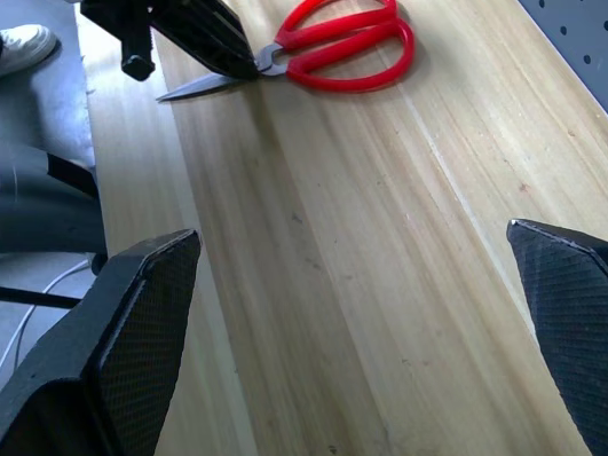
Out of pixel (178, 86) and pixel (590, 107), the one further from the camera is pixel (178, 86).
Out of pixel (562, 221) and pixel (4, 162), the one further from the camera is pixel (4, 162).
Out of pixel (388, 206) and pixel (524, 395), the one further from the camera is pixel (388, 206).
